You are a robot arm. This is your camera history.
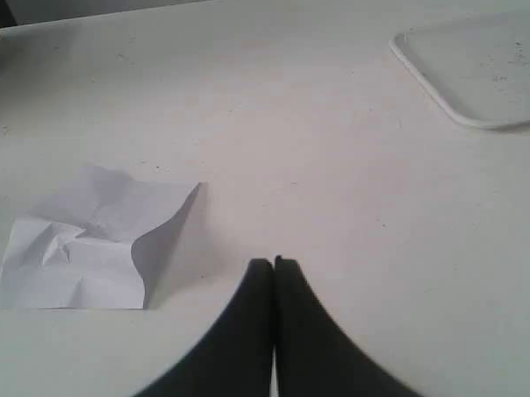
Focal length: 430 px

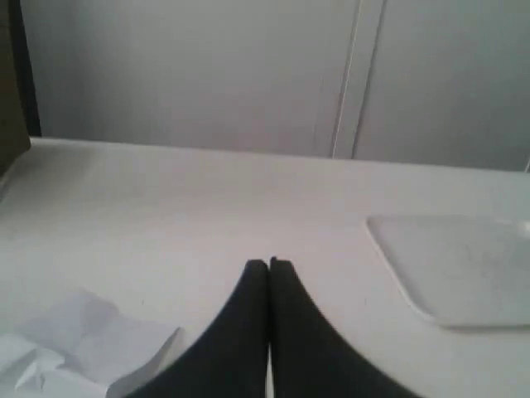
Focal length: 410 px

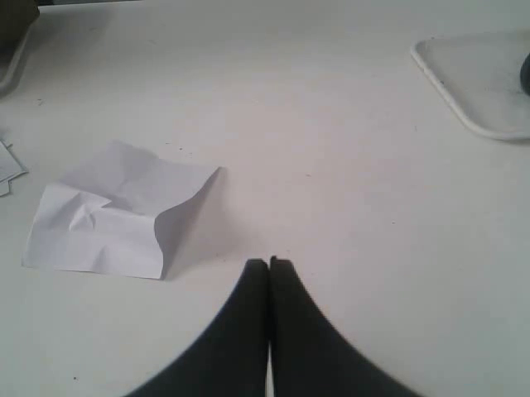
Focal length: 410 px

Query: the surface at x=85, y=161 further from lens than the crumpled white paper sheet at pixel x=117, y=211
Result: Yes
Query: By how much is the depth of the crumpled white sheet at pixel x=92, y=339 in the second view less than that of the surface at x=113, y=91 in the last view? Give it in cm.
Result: 11.3 centimetres
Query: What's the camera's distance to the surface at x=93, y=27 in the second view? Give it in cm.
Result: 102.1 centimetres
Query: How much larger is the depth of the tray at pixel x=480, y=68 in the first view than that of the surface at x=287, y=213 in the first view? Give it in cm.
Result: 11.4 centimetres
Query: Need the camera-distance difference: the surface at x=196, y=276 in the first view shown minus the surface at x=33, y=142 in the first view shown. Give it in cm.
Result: -12.7 centimetres
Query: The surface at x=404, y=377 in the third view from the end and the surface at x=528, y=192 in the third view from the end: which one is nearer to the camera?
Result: The surface at x=404, y=377 in the third view from the end
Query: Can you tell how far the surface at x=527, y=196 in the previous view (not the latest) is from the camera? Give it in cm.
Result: 69.1 centimetres
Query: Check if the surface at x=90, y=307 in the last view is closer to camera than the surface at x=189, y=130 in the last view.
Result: Yes
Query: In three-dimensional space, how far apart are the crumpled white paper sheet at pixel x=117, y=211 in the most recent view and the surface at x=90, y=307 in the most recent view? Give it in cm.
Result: 6.5 centimetres
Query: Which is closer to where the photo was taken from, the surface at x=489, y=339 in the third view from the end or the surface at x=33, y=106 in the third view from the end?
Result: The surface at x=489, y=339 in the third view from the end
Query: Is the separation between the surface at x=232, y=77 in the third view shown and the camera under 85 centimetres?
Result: Yes
